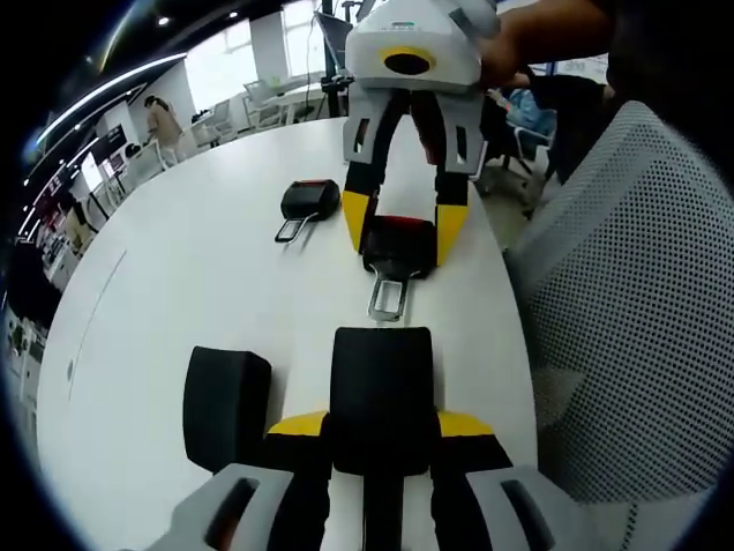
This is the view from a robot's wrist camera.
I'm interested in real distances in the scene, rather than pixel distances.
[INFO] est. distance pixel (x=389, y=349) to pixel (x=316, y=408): 6.2 cm
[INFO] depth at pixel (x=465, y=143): 14.1 cm
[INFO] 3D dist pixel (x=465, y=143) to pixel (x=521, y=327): 13.4 cm
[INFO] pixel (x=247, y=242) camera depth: 22.3 cm
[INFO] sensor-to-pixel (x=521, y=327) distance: 14.5 cm
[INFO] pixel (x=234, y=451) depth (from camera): 8.9 cm
